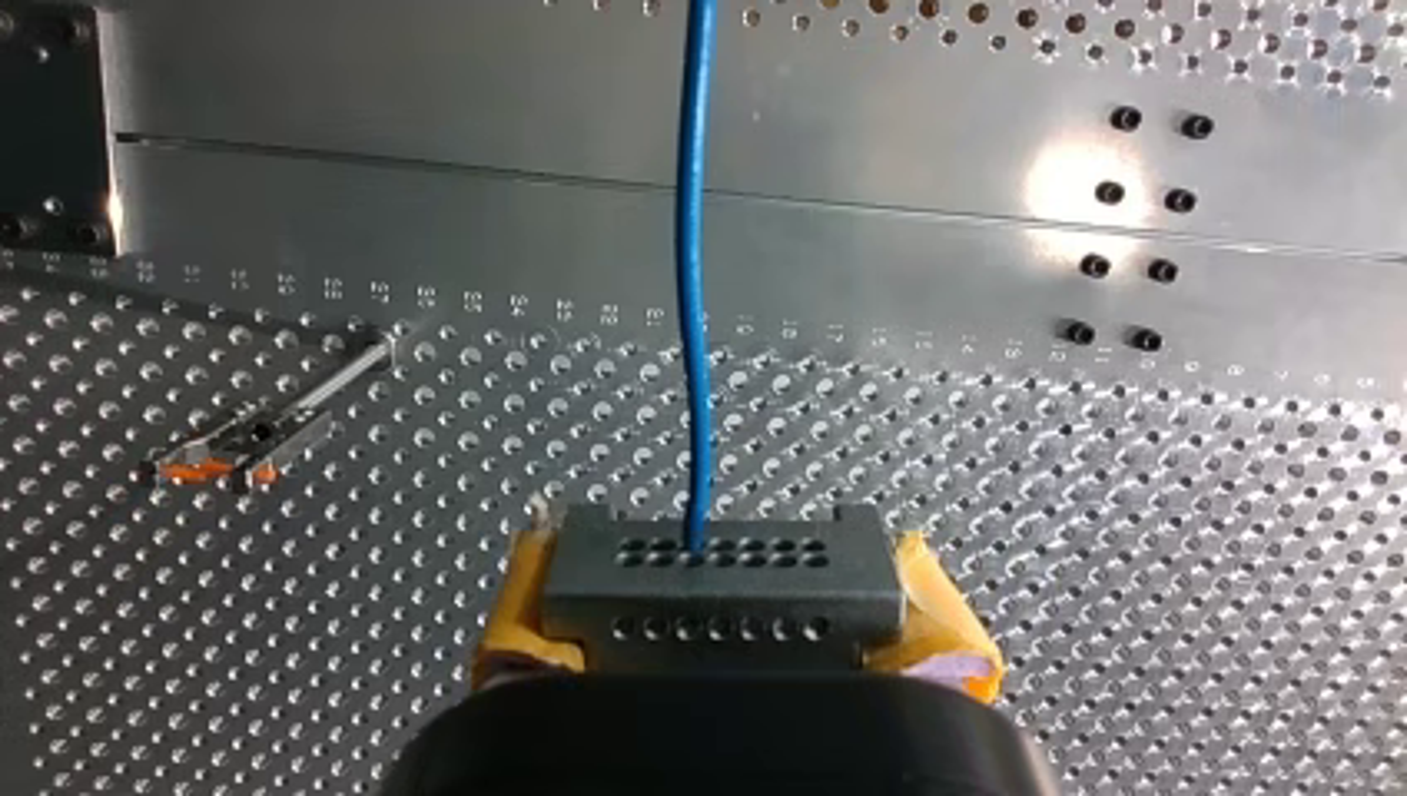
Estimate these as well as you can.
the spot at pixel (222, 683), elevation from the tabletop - 0 cm
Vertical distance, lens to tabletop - 43 cm
